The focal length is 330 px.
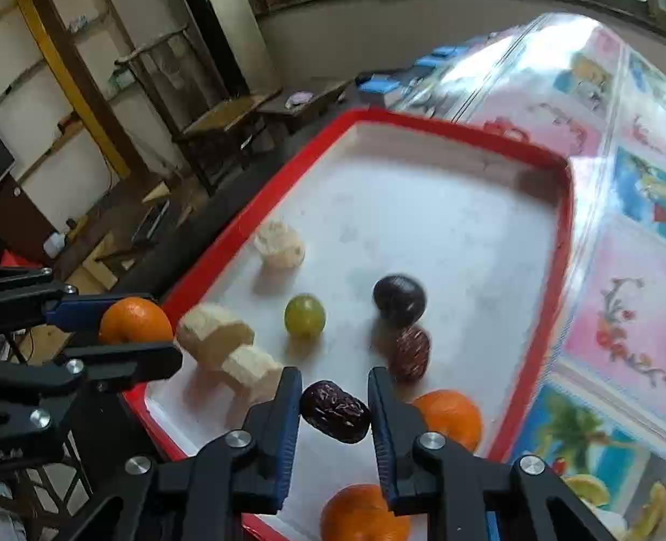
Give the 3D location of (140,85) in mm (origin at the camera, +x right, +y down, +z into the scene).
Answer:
(-1010, -1001, 1347)

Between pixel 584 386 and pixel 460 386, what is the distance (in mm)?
72

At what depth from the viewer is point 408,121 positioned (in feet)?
0.870

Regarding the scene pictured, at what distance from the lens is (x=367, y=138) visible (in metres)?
0.296

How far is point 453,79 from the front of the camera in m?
0.309

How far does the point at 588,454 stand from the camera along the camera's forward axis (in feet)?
0.355

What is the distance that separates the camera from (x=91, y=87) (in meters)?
1.215

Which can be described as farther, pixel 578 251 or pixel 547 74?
pixel 547 74

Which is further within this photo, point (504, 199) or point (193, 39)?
point (193, 39)

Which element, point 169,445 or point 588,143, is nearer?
point 169,445

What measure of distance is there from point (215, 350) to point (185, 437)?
6.1 cm

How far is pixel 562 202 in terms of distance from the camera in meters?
0.196

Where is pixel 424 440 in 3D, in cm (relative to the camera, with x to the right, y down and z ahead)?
(2.3, 4.3, 7.4)

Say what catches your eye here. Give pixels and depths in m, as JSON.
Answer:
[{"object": "dark date", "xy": [335, 410], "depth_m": 0.107}]

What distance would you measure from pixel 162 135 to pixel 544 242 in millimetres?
2002

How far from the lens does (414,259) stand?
0.206m

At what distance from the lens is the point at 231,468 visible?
6.6 cm

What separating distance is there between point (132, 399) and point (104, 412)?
6.4 cm
